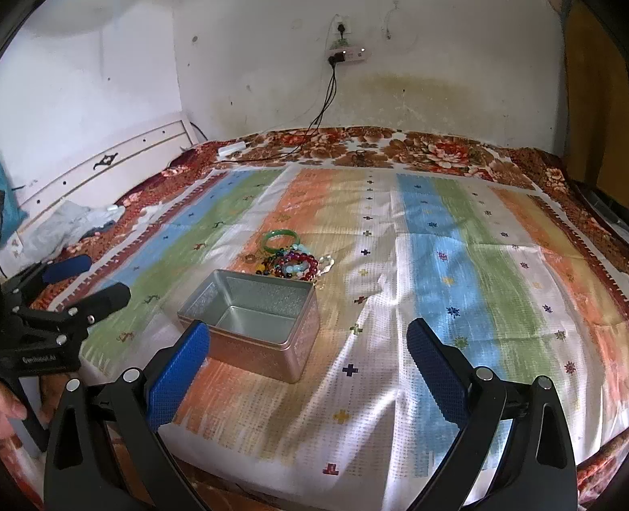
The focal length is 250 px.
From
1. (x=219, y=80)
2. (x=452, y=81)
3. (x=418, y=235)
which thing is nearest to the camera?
(x=418, y=235)

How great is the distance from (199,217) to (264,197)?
0.185m

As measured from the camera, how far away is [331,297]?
35.0cm

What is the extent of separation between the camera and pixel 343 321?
1.008ft

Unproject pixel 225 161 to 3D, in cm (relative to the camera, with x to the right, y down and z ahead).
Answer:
(-40.0, -42.4, 100.8)

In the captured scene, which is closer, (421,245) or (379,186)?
(421,245)

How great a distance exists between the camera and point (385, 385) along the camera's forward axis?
220 millimetres

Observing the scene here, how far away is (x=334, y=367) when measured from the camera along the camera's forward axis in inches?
9.88

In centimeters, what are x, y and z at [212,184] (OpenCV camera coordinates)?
(-36.1, -25.2, 79.9)

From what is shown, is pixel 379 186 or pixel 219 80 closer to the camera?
pixel 379 186

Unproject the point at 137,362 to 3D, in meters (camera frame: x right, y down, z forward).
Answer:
(-0.241, 0.146, 0.249)

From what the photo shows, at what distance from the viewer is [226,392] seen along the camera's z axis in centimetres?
22.9

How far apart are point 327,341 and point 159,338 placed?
0.235 meters

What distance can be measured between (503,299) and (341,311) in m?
0.261

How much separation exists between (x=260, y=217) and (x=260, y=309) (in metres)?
0.295

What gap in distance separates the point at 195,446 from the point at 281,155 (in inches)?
39.87

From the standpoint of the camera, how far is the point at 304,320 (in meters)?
0.241

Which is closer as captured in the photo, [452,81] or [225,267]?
[225,267]

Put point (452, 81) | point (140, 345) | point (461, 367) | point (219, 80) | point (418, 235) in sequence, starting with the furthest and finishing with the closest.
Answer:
point (219, 80) → point (452, 81) → point (418, 235) → point (140, 345) → point (461, 367)

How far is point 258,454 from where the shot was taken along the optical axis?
169mm

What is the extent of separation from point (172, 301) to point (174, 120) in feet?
4.156

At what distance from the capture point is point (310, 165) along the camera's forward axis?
855 millimetres

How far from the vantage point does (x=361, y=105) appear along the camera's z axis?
964 millimetres
